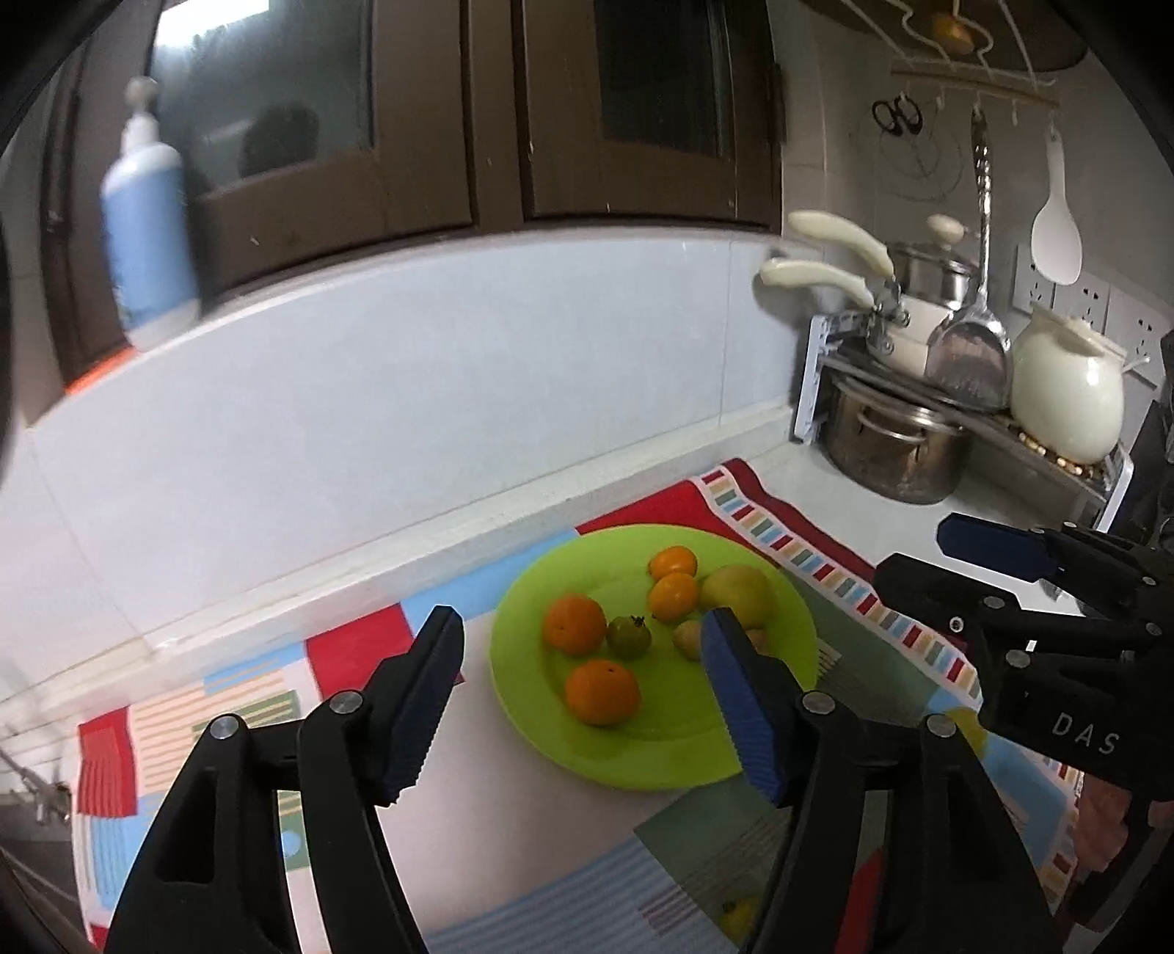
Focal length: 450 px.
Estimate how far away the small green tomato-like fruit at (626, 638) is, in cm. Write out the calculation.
Physical span: about 3.0 cm
Edge pixels: (605, 638), (651, 638)
Span in the image = 651 - 605 = 46 px
Depth = focal length * physical span / span in the image = 450 * 3.0 / 46 = 29.3 cm
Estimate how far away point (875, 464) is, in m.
0.413
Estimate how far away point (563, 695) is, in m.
0.259
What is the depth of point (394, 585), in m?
0.316
